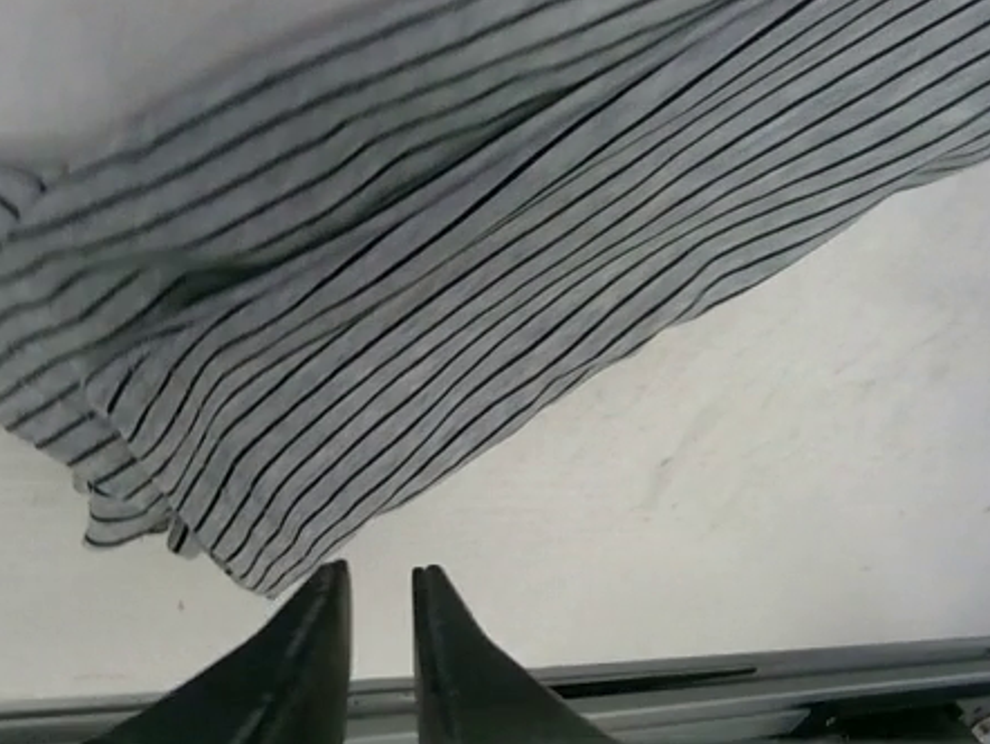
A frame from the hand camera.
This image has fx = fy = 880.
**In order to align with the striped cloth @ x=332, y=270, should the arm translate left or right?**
left

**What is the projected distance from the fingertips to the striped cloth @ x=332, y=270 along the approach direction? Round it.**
approx. 7 centimeters

